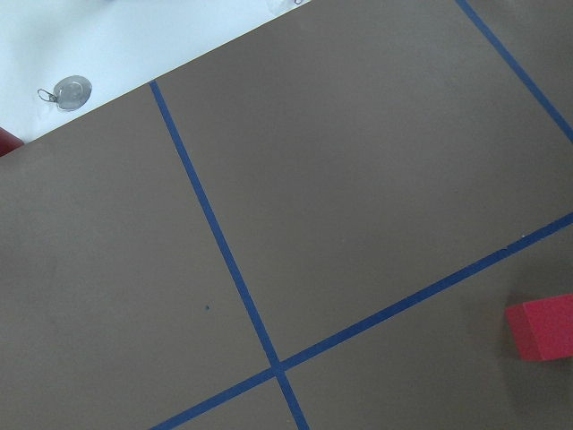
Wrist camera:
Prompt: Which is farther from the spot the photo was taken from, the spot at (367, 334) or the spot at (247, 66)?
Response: the spot at (247, 66)

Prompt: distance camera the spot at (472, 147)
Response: It's about 18.5 inches away.

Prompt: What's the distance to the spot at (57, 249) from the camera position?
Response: I'd estimate 19.7 inches.

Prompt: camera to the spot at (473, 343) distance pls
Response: Roughly 16.3 inches from the viewpoint.

